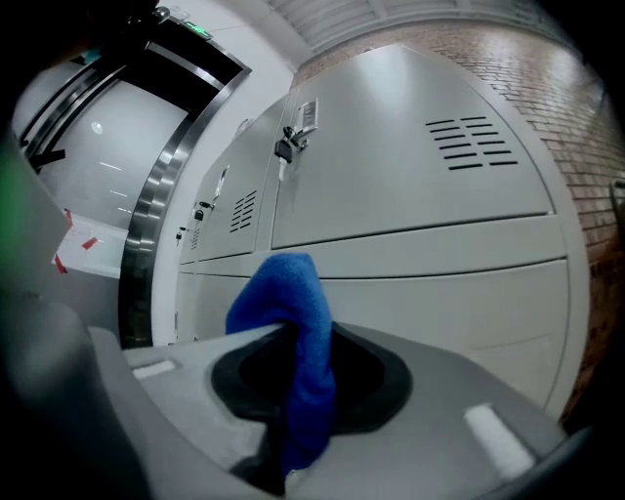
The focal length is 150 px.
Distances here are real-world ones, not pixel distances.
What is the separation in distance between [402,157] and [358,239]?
80mm

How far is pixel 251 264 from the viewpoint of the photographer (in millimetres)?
178

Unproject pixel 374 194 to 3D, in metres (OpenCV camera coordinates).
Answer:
(0.049, -0.043, 0.109)

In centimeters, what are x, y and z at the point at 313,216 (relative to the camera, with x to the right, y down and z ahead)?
(0.1, -3.1, 13.9)

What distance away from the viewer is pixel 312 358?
8.2cm

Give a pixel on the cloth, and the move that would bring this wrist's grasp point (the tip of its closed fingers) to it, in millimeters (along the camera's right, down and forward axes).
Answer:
(290, 304), offset (-8, -17, -14)

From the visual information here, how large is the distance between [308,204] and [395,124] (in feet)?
0.40

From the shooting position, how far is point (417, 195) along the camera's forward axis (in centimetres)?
9.0

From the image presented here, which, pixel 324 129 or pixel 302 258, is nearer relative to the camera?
pixel 302 258

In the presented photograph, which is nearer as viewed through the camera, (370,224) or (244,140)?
(370,224)

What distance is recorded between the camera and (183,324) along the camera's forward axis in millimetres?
348

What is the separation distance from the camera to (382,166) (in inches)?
4.31

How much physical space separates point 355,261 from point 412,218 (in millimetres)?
51

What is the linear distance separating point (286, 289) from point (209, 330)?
25.1 cm

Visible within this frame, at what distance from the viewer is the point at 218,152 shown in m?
0.66

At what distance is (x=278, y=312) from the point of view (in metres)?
0.10

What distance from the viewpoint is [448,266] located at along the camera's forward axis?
7.2cm

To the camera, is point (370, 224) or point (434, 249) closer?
point (434, 249)
